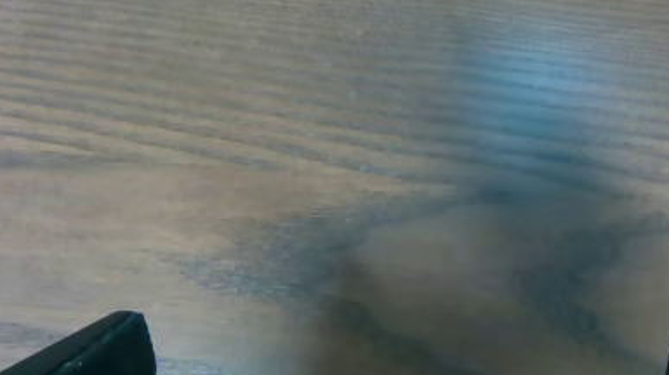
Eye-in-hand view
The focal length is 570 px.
Operator: Quick one: depth of point [223, 197]?
Robot: Around 21.5 cm.
Operator: Taking 10 cm as the threshold, is point [101, 63] beyond it from the camera? True or false?
Robot: true
Operator: What depth does the camera see point [358, 80] at?
Robot: About 22.7 cm from the camera.
Operator: Distance of point [419, 42] from the lens?
Robot: Around 23.1 cm.
Operator: Point [296, 276] — depth?
Robot: 20.2 cm, roughly.
